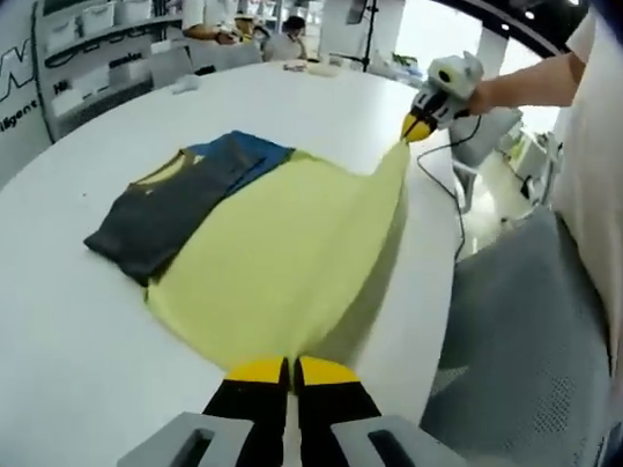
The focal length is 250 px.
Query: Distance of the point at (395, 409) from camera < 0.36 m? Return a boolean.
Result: True
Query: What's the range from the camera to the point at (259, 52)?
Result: ~133.1 cm
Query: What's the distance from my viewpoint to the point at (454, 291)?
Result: ~29.5 cm
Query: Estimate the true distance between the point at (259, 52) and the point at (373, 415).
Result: ~186.1 cm
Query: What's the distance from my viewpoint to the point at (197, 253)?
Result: ~26.2 cm
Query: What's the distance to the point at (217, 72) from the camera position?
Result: ~108.0 cm
